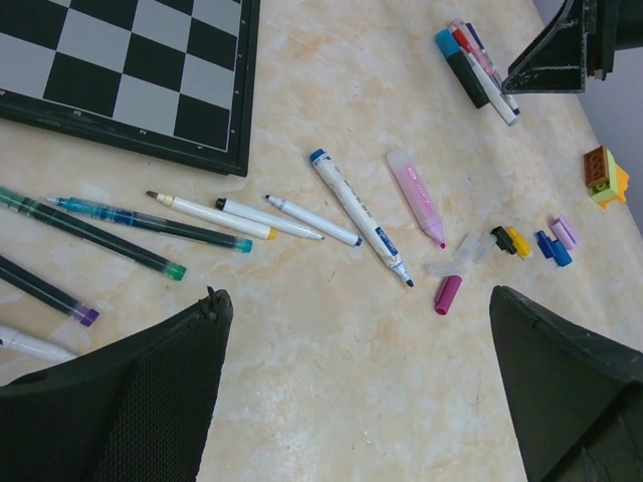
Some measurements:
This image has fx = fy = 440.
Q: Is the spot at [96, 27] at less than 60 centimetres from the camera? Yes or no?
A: Yes
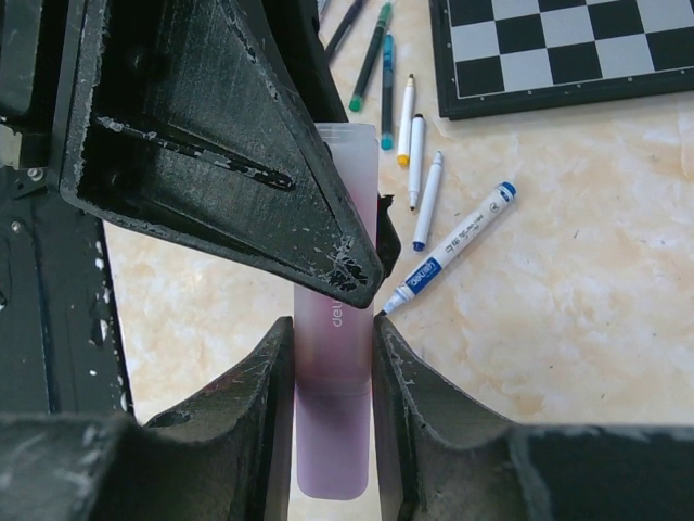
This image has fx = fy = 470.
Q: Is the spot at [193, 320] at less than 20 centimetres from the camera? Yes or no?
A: No
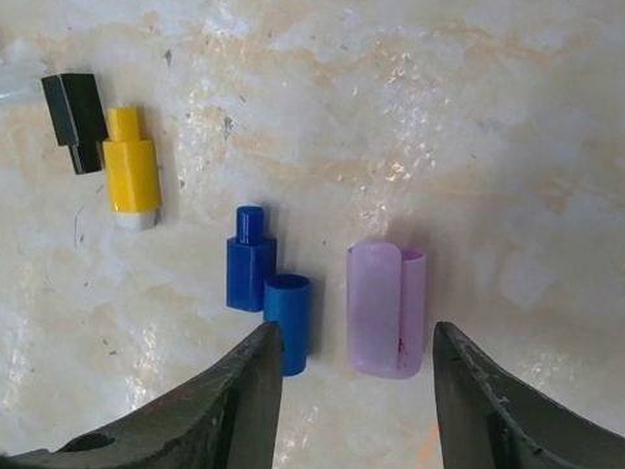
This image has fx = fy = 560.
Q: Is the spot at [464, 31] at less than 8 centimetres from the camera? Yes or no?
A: No
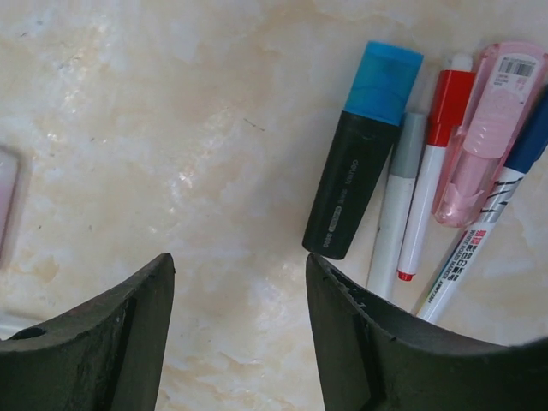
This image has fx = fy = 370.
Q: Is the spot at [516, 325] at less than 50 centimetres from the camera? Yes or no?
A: Yes
